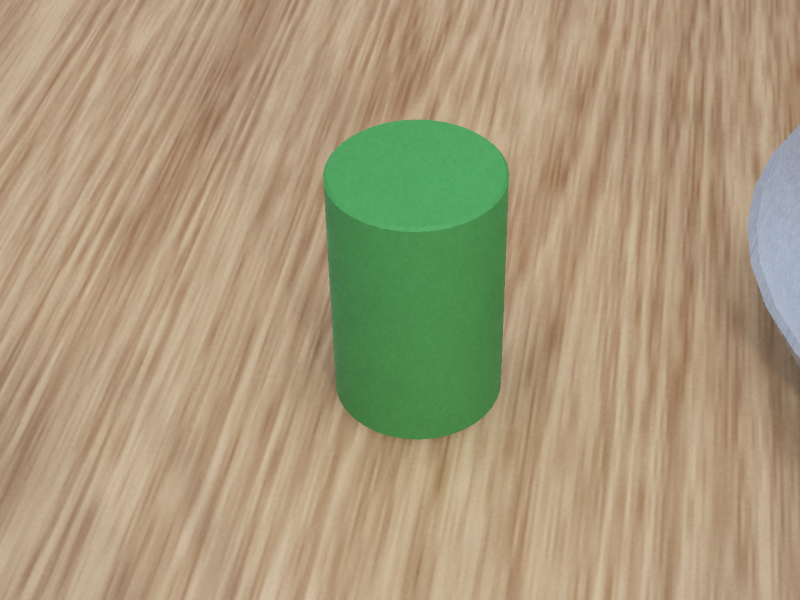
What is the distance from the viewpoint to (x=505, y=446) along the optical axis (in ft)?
1.602

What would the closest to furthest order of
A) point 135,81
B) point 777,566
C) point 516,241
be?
point 777,566 → point 516,241 → point 135,81

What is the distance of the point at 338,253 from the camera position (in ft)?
1.493

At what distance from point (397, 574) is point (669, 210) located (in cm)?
20.2

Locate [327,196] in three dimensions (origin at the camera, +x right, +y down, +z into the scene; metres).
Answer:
(-0.021, -0.031, 0.448)

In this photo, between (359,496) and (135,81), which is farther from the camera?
(135,81)

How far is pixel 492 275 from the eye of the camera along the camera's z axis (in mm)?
460

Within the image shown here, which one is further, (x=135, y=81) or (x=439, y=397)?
(x=135, y=81)

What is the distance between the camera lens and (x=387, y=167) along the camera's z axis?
45.5 centimetres

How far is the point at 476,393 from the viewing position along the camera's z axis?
486mm

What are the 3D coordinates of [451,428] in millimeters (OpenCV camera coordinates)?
(17, 41, 489)

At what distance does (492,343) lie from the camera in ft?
1.574

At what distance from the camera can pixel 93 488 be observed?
477mm

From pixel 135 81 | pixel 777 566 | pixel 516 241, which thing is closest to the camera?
pixel 777 566

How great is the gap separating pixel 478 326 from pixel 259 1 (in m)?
0.289

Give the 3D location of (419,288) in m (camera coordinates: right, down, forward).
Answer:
(0.006, -0.003, 0.447)

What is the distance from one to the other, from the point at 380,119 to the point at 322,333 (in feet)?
0.432

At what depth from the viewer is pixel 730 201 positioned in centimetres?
58.2

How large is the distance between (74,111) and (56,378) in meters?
0.161

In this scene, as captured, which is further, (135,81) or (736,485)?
(135,81)

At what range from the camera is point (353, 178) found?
0.451 m

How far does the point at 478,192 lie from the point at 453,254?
0.020m

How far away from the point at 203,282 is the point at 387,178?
12.5 centimetres
